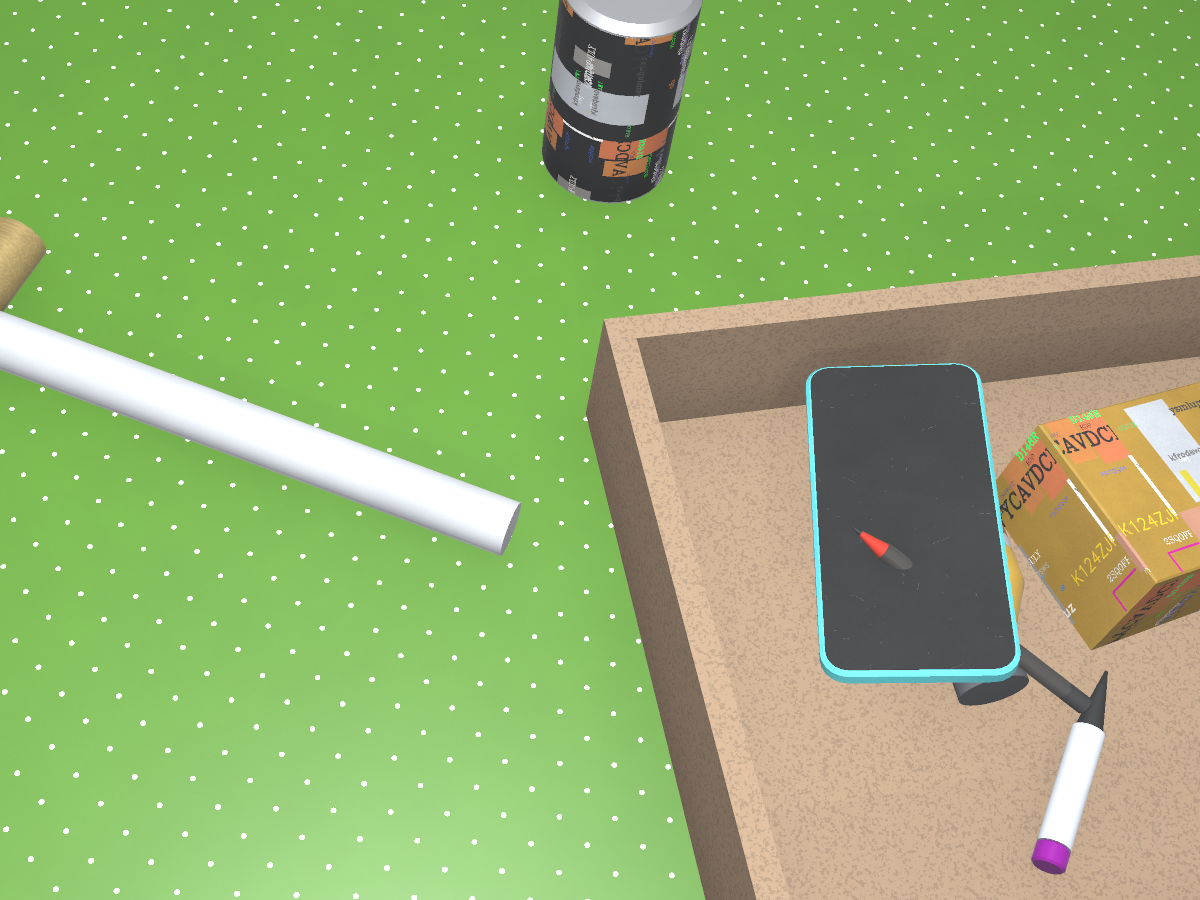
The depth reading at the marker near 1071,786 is 0.63 m.
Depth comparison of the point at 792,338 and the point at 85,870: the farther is the point at 792,338.
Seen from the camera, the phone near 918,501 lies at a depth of 0.63 m.
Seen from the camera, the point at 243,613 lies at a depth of 0.65 m.
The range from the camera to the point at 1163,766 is 0.66 m.
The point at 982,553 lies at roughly 0.61 m from the camera.
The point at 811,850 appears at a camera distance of 0.62 m.
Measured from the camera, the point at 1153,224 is 0.83 m away.
